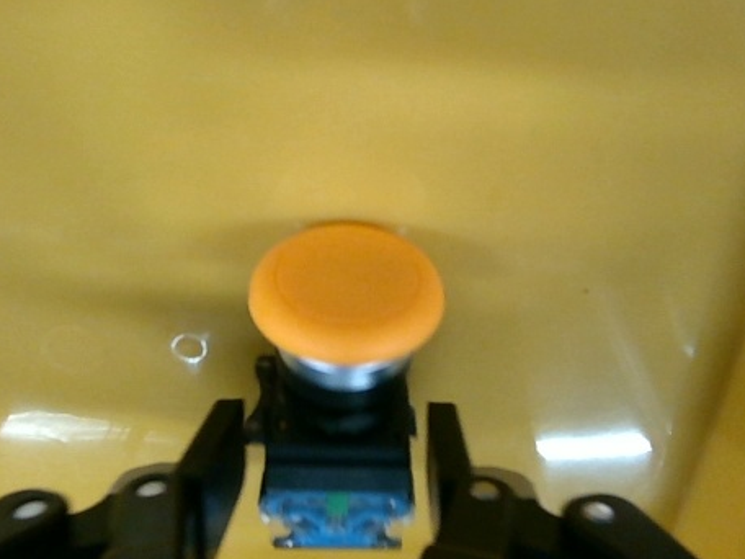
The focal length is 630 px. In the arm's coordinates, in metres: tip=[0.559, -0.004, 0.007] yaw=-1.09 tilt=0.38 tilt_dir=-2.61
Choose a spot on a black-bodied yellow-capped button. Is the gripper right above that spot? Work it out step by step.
Black-bodied yellow-capped button: at (343, 296)
Going straight down, the gripper lands at: (339, 438)
Offset right in the image ≈ 0.003 m
Offset up in the image ≈ 0.055 m
Image right, in the arm's axes = (cos(yaw), sin(yaw)) = (cos(-1.09), sin(-1.09)) = (0.462, -0.887)
Image up, in the arm's axes = (-sin(yaw), cos(yaw)) = (0.887, 0.462)
Move = offset right × image right + offset up × image up = 0.003 × (0.462, -0.887) + 0.055 × (0.887, 0.462) = (0.050, 0.023) m
New position = tip + move = (0.559, -0.004) + (0.050, 0.023) = (0.609, 0.019) m
Distance to move = √(0.050² + 0.023²) = 0.055 m
Lined up (within 0.02 m)? 0.055 ≥ 0.02, so no
